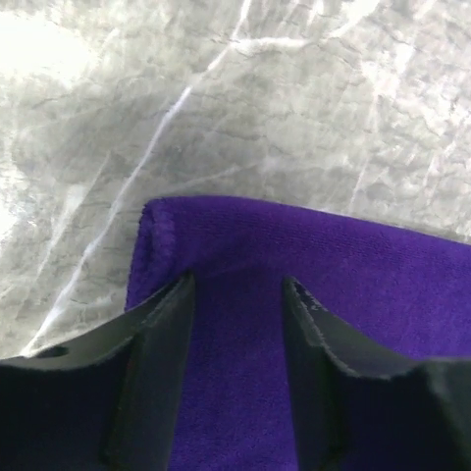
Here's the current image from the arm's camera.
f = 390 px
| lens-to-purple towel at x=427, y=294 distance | 7.9 inches |
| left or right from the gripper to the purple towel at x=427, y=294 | Right |
